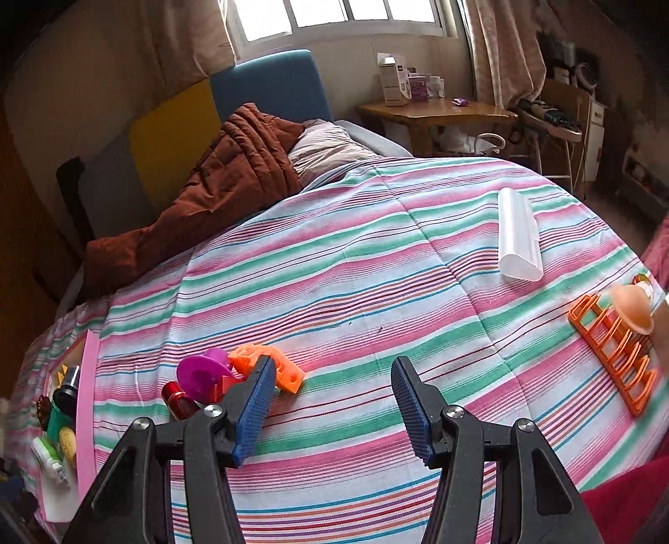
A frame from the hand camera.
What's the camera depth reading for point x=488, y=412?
14.3 centimeters
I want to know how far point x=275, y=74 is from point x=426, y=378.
96.1 centimeters
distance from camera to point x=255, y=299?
27.4 centimeters
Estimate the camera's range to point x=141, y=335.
27.5 centimeters
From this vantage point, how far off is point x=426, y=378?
17.6 centimeters
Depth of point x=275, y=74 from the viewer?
62.4 centimeters
